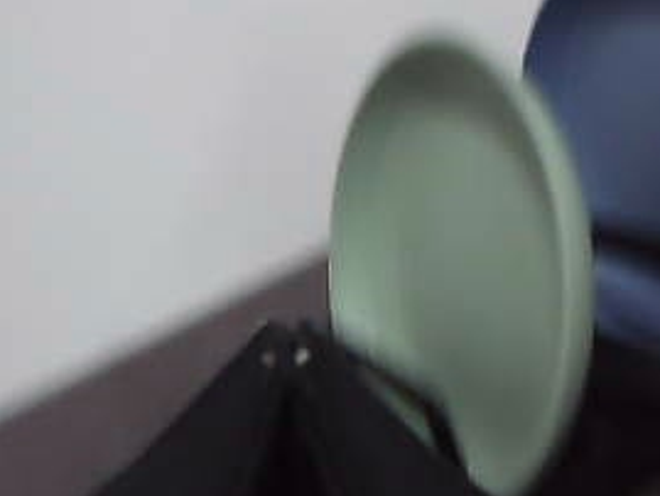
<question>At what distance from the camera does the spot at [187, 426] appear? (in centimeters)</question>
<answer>10.5 centimetres</answer>
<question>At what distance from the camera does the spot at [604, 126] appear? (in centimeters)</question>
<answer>53.5 centimetres</answer>
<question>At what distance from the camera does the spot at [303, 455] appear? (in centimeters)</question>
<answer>10.9 centimetres</answer>
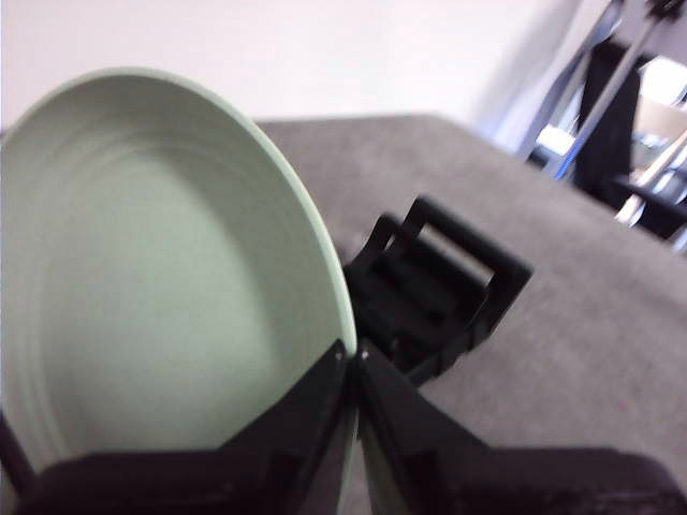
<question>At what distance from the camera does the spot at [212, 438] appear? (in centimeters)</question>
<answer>16.7 centimetres</answer>
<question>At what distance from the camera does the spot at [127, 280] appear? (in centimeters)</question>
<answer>17.8 centimetres</answer>
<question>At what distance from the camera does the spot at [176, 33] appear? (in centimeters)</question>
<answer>52.0 centimetres</answer>
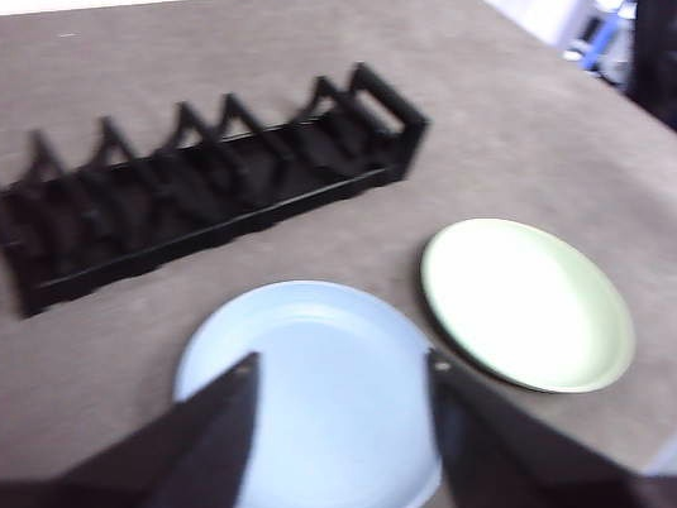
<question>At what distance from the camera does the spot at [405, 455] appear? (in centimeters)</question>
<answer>41.1 centimetres</answer>
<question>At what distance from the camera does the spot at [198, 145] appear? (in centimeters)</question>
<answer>55.5 centimetres</answer>
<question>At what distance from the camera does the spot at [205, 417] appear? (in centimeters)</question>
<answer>9.7 centimetres</answer>
